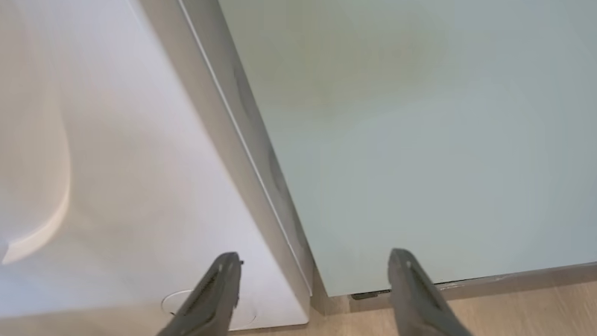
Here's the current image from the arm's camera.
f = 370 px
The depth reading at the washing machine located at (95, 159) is 26.3cm.
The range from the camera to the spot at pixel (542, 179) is 28.3cm.
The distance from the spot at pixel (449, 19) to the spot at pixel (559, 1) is 5.9cm.
